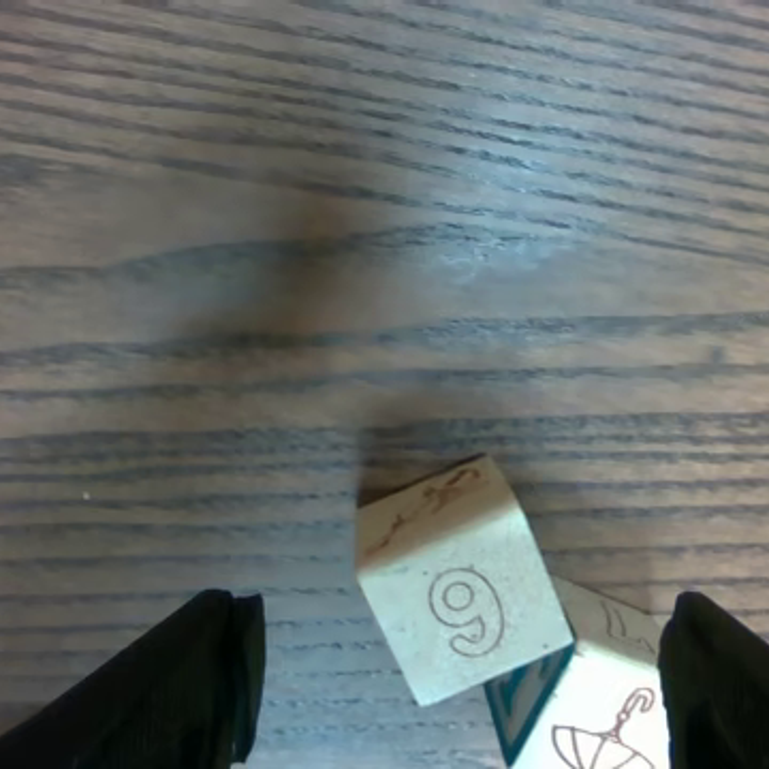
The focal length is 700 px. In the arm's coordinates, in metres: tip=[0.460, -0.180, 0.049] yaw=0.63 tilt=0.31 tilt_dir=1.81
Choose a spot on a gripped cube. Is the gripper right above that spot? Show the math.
Gripped cube: at (451, 575)
Going straight down, the gripper lands at: (416, 564)
Error right in the image ≈ 0.006 m
Error up in the image ≈ -0.002 m
Image right, in the arm's axes = (cos(yaw), sin(yaw)) = (cos(0.63), sin(0.63)) = (0.808, 0.589)
Image up, in the arm's axes = (-sin(yaw), cos(yaw)) = (-0.589, 0.808)
Move = error right × image right + error up × image up = 0.006 × (0.808, 0.589) + (-0.002) × (-0.589, 0.808) = (0.006, 0.002) m
New position = tip + move = (0.460, -0.180) + (0.006, 0.002) = (0.466, -0.178) m
Length of the move = √(0.006² + 0.002²) = 0.006 m
Lined up (within 0.02 m)? 0.006 < 0.02, so yes
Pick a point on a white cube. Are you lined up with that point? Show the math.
White cube: at (579, 718)
Going straight down, the gripper lands at: (416, 564)
Error right in the image ≈ 0.030 m
Error up in the image ≈ -0.032 m
Image right, in the arm's axes = (cos(yaw), sin(yaw)) = (cos(0.63), sin(0.63)) = (0.808, 0.589)
Image up, in the arm's axes = (-sin(yaw), cos(yaw)) = (-0.589, 0.808)
Move = error right × image right + error up × image up = 0.030 × (0.808, 0.589) + (-0.032) × (-0.589, 0.808) = (0.043, -0.008) m
New position = tip + move = (0.460, -0.180) + (0.043, -0.008) = (0.503, -0.188) m
Length of the move = √(0.043² + (-0.008)²) = 0.044 m
Lined up (within 0.02 m)? 0.044 ≥ 0.02, so no
